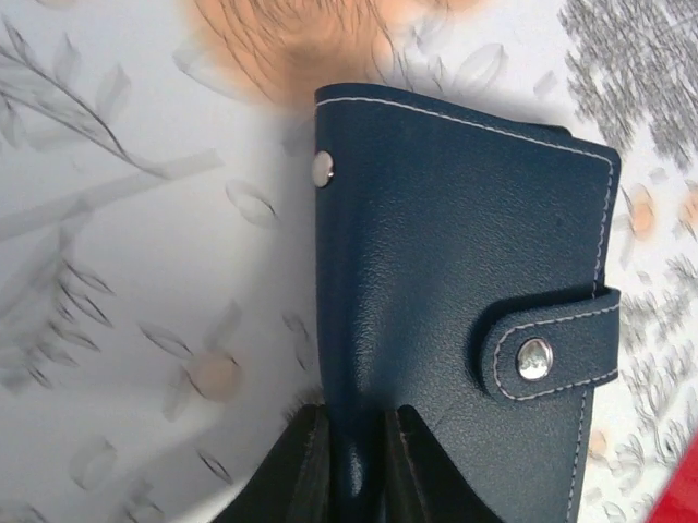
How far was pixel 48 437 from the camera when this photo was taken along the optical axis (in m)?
0.08

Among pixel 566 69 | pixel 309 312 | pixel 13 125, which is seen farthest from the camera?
pixel 566 69

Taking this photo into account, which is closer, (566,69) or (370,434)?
(370,434)

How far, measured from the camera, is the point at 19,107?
7.6cm

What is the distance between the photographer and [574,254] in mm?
110

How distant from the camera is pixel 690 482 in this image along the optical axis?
0.17m

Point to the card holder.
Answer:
(464, 250)

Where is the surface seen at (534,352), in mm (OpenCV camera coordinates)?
(41, 20, 105)

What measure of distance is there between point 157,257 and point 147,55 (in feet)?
0.12

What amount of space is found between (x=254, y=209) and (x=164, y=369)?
3.5 centimetres

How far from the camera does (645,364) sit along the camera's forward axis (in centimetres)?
15.0

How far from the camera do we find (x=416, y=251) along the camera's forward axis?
0.305ft

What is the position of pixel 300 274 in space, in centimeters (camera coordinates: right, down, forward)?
(-1.0, 0.3, 9.8)

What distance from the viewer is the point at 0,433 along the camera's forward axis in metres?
0.08

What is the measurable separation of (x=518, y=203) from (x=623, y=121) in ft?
0.21

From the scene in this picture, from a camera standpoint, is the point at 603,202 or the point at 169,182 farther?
the point at 603,202

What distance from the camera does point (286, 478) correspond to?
63 millimetres
